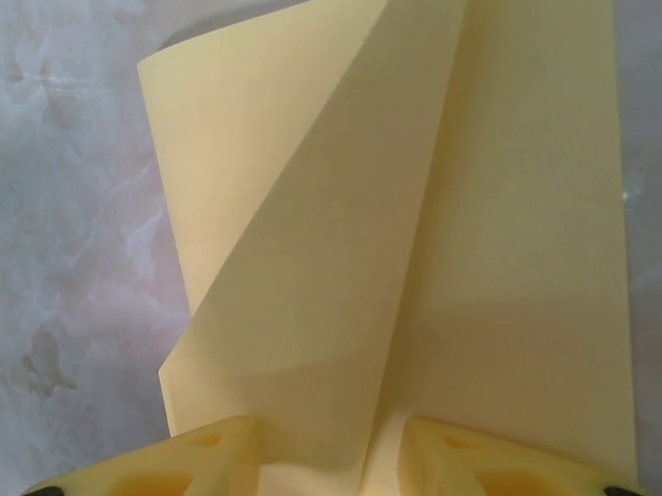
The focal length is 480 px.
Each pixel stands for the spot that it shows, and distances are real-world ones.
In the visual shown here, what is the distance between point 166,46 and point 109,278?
7.2 cm

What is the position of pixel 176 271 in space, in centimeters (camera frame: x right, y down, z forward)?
(-4.1, 0.6, 12.5)

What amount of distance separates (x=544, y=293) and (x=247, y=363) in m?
0.06

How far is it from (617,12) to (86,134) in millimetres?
133

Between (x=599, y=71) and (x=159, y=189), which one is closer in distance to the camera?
(x=599, y=71)

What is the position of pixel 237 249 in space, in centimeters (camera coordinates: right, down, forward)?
(-1.9, 0.0, 9.8)

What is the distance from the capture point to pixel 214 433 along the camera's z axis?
81 millimetres

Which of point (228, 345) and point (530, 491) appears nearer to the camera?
point (530, 491)

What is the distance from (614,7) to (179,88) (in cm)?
8.5

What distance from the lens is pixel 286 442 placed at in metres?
0.10

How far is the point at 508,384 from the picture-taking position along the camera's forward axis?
0.08 meters

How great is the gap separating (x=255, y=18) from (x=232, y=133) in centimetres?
2.3

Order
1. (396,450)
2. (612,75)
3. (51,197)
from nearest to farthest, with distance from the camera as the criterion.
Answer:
(612,75)
(396,450)
(51,197)

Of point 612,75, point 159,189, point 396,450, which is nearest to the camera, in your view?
point 612,75

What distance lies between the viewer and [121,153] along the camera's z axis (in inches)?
5.12

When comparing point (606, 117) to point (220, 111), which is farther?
point (220, 111)

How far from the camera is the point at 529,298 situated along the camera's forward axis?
0.07 meters

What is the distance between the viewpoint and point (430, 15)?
0.07 meters

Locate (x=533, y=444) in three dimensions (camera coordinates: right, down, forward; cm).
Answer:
(3.3, 3.2, 7.6)

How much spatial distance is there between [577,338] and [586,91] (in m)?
0.04

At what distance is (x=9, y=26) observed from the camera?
0.505ft

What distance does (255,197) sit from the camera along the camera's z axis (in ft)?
0.31

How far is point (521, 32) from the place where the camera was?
2.66 inches
